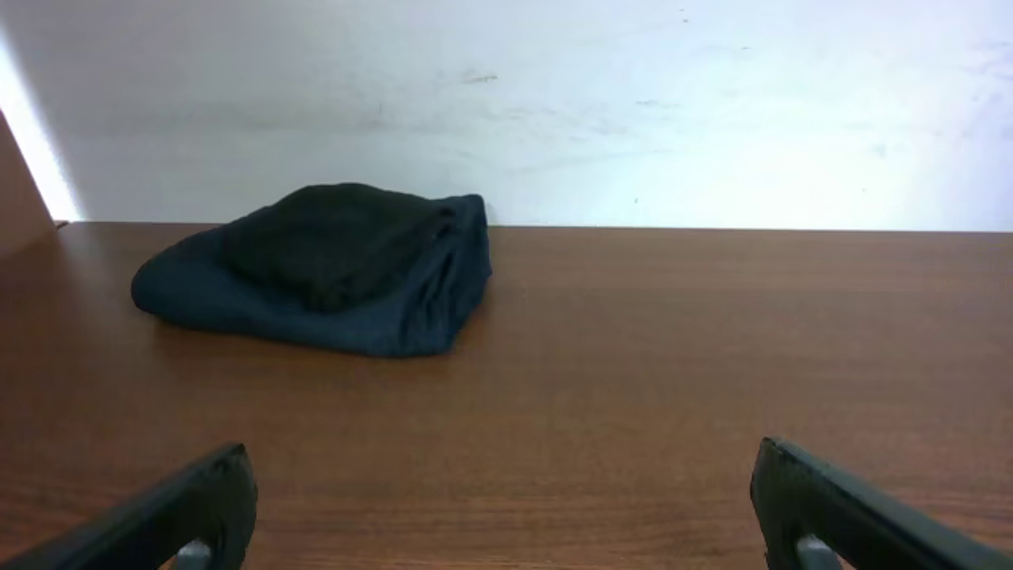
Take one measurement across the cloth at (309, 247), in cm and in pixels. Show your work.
Physical span ~ 17.4 cm
Edges: (222, 247), (426, 247)
Span in the image = 426 - 222 = 204 px
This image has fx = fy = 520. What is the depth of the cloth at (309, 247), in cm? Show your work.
Depth = focal length * physical span / span in the image = 520 * 17.4 / 204 = 44.4 cm
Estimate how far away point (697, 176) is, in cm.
59.4
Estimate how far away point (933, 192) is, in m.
0.593
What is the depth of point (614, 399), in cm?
36.3
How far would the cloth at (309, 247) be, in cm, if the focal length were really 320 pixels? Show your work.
Depth = focal length * physical span / span in the image = 320 * 17.4 / 204 = 27.3 cm
